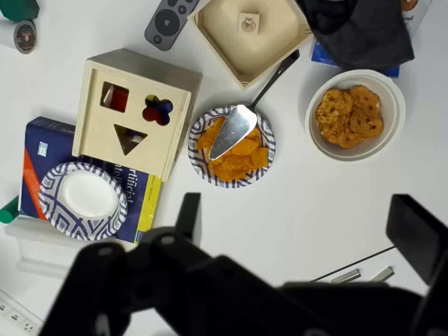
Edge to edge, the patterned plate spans 15.1 cm.
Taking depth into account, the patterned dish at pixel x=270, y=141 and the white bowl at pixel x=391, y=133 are 19.2 cm apart.
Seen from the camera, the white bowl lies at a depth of 55.6 cm.
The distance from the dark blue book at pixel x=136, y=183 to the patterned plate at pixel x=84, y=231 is 13.7 cm.
